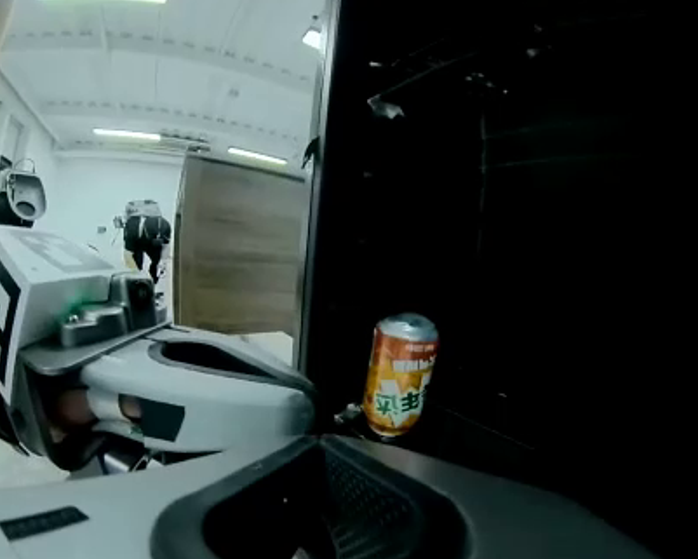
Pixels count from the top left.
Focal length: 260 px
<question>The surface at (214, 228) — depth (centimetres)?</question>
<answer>Looks like 74 cm.</answer>
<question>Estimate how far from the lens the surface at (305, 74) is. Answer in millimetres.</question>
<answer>About 3083 mm.</answer>
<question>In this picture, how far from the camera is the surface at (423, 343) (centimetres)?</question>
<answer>About 22 cm from the camera.</answer>
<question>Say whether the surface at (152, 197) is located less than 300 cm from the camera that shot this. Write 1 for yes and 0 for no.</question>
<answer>0</answer>
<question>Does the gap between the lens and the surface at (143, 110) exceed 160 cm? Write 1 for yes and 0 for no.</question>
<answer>1</answer>
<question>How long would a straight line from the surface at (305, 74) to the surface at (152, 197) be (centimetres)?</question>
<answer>That's roughly 398 cm.</answer>
